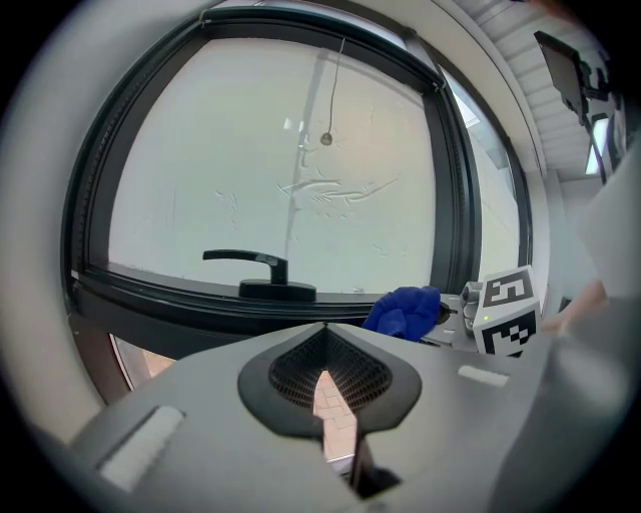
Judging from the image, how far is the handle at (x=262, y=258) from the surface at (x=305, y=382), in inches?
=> 6.6
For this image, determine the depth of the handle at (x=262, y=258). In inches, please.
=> 8.3
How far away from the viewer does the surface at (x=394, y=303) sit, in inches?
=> 7.5
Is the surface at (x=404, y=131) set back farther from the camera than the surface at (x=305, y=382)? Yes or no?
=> Yes.
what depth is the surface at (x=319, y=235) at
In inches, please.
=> 11.2
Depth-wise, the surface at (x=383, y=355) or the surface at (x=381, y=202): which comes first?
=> surface at (x=383, y=355)
